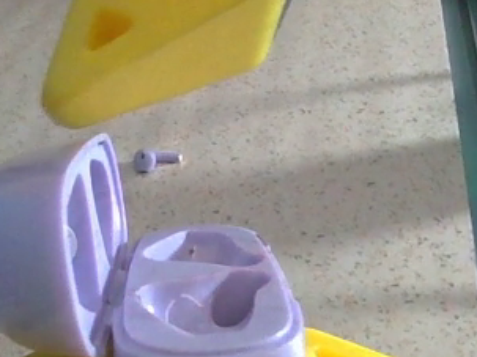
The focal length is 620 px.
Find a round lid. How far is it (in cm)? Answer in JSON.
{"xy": [41, 224], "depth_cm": 5.8}
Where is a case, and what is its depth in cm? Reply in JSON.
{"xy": [189, 315], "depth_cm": 6.6}
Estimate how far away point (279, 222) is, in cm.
37.8
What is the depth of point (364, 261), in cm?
34.7
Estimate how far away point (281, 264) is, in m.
0.352
